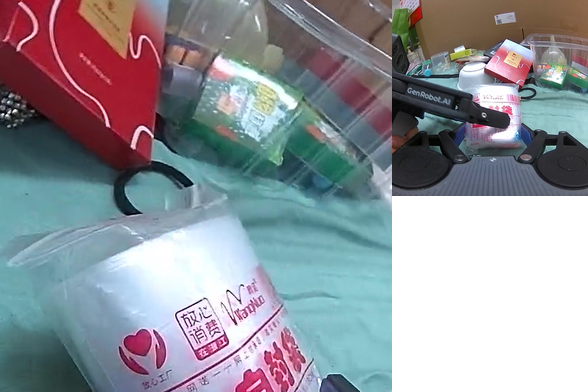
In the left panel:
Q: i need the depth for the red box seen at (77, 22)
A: Depth: 20.9 centimeters.
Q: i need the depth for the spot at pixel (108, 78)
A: Depth: 22.6 centimeters.
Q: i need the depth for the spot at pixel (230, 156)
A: Depth: 30.4 centimeters.
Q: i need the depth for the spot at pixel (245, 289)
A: Depth: 12.6 centimeters.
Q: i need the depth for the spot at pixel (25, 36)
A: Depth: 17.8 centimeters.
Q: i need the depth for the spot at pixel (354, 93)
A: Depth: 26.3 centimeters.
